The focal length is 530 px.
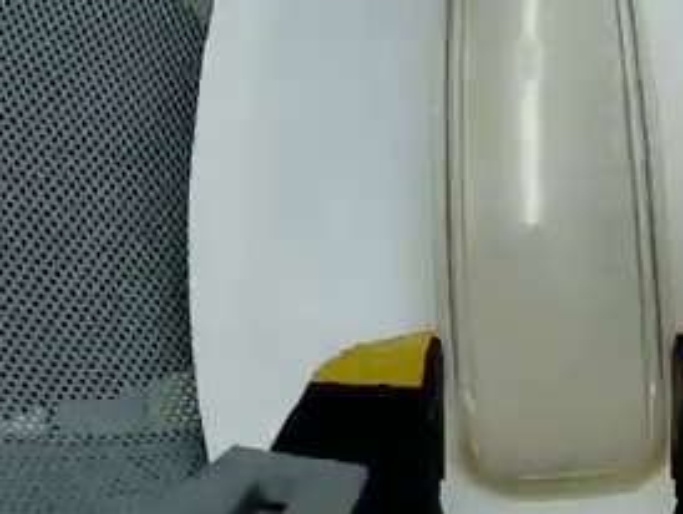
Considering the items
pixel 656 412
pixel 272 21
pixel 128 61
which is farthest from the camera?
pixel 128 61

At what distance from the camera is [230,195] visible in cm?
18.5

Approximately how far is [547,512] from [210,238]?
0.139 meters

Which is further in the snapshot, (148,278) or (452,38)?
(148,278)

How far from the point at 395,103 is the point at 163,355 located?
0.144m

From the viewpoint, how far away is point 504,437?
12.5 centimetres

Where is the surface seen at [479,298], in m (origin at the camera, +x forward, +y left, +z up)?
(0.127, -0.033, -0.010)

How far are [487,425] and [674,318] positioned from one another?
0.176ft

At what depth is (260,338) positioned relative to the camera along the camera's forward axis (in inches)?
7.02

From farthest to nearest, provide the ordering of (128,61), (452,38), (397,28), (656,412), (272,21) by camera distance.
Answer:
(128,61), (272,21), (397,28), (452,38), (656,412)

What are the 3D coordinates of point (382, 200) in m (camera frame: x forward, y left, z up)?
(0.153, -0.012, 0.016)

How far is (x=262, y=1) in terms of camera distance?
18.2 centimetres

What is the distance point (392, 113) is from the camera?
0.498ft

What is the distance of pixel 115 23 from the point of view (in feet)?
0.662

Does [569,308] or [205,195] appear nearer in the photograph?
[569,308]

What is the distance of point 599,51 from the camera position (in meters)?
0.111

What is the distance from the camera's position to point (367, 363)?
10.5 centimetres

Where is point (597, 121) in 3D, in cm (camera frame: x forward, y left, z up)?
(11.2, -6.1, 3.2)

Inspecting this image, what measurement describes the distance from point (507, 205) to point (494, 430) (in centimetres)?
5.7

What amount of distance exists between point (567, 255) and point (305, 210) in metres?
0.083

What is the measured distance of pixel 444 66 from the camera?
0.131 m

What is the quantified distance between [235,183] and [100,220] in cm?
6.8

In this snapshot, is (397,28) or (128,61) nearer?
(397,28)
